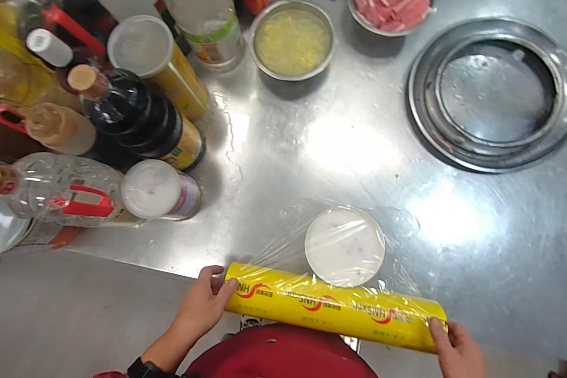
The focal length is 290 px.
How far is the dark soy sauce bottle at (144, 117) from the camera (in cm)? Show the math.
Endpoints: (72, 67), (197, 163)
Real size ≈ 25.6 cm
Size in pixels = √((197 - 72)² + (163 - 67)²) = 158 px
Distance from the camera = focal length · real size / size in pixels = 290 · 25.6 / 158 = 47.0 cm
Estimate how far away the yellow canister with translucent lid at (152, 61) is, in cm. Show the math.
Endpoints: (111, 33), (210, 102)
Real size ≈ 22.5 cm
Size in pixels = √((210 - 111)² + (102 - 33)²) = 121 px
Distance from the camera = focal length · real size / size in pixels = 290 · 22.5 / 121 = 53.9 cm
